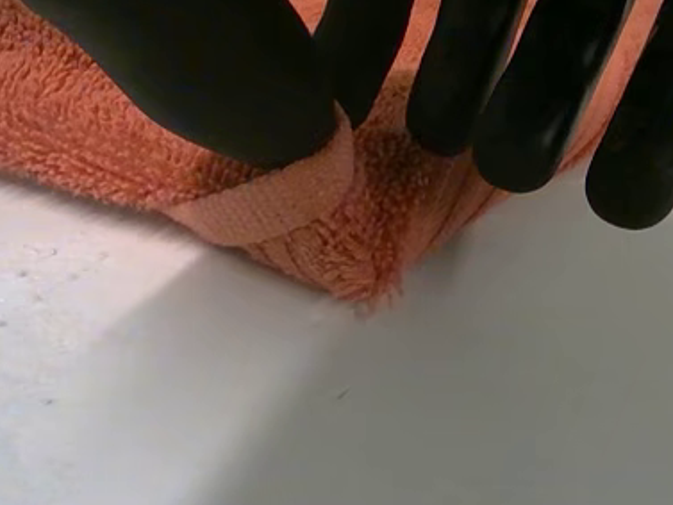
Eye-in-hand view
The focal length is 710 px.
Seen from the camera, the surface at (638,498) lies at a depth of 4.9 inches.
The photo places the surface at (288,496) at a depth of 4.9 inches.
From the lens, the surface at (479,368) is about 5.8 inches away.
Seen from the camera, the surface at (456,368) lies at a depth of 5.8 inches.
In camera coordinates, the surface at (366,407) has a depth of 5.5 inches.
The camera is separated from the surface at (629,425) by 5.4 inches.
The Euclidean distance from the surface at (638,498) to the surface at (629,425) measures 0.6 inches.
